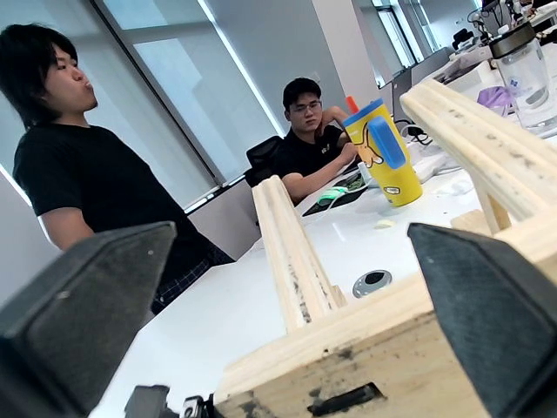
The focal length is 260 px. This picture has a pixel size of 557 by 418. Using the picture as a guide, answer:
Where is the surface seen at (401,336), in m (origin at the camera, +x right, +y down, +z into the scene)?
(0.047, 0.045, 0.105)

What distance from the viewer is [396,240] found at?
0.430 m

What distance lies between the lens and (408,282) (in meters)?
0.117

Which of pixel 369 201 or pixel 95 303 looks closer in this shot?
pixel 95 303

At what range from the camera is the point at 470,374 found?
0.219 feet

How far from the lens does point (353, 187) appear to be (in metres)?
0.834

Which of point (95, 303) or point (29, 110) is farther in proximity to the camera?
point (29, 110)

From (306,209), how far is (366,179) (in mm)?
268

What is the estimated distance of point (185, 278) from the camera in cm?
95.7

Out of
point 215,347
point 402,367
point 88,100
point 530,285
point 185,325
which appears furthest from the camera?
point 88,100

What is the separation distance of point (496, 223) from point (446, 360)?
0.357 feet

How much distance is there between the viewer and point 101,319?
62 mm

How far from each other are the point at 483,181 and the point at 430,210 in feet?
1.075

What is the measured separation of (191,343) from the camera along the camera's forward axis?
0.524m

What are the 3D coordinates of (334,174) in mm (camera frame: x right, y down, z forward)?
(213, -194, 1073)

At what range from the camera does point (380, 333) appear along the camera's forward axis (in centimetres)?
10.6

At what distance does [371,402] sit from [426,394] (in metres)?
0.024

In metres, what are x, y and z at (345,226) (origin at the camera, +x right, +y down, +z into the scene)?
(0.146, 0.010, 0.605)

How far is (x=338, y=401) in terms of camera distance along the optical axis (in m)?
0.119

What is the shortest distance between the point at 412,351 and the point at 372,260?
32.2cm

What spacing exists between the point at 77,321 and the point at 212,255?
3.435 feet

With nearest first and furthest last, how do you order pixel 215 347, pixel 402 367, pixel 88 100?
pixel 402 367
pixel 215 347
pixel 88 100

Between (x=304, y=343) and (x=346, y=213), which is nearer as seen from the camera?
(x=304, y=343)
